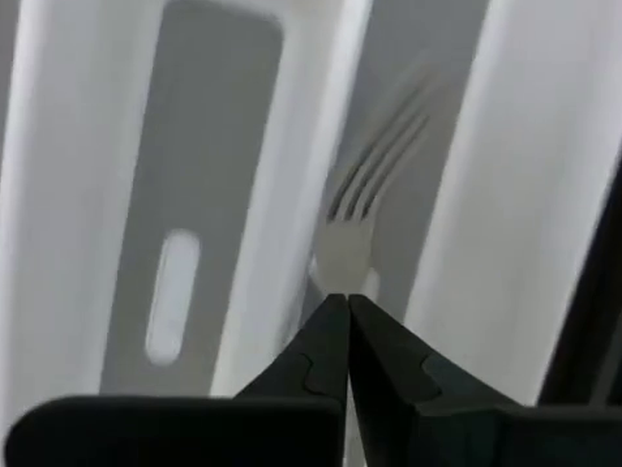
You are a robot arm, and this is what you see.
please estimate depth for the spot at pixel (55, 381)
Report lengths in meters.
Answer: Around 0.120 meters.
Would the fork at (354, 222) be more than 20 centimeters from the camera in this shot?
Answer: no
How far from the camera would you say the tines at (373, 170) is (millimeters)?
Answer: 117 millimeters from the camera.
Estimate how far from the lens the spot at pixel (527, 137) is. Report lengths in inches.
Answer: Around 4.8 inches.
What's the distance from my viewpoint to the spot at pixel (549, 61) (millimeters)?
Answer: That's 118 millimeters.
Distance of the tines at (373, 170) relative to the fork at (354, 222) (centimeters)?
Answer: approx 1.5 centimeters
